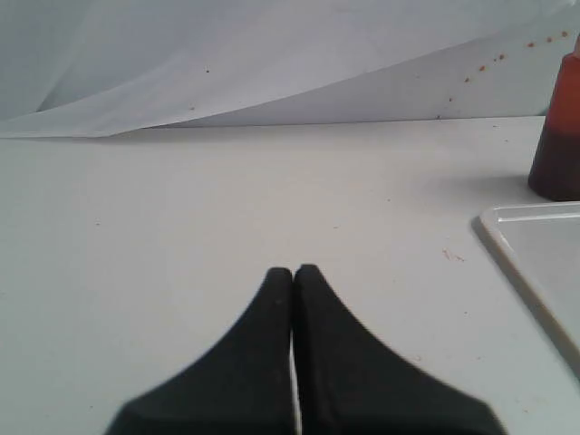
[request] Who is nearer to the camera, the tray at x=507, y=237 or pixel x=267, y=297? Use a full sentence.
[reply] Checking the tray at x=507, y=237 against pixel x=267, y=297, the one with less depth is pixel x=267, y=297.
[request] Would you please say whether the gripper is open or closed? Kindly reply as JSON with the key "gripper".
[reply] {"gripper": "closed"}
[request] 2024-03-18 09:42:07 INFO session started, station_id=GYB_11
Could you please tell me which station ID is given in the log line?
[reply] The station ID is GYB_11.
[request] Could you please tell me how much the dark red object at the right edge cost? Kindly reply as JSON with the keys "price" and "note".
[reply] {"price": null, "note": "The price can't be told from the photo."}
[request] how much behind the bottle at x=561, y=127 is pixel x=297, y=167
Use a full sentence.
[reply] From the viewpoint, pixel x=297, y=167 is farther than the bottle at x=561, y=127 by approximately 0.098 m.
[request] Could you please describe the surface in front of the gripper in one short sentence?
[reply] It is a plain, pale tabletop that is mostly empty.
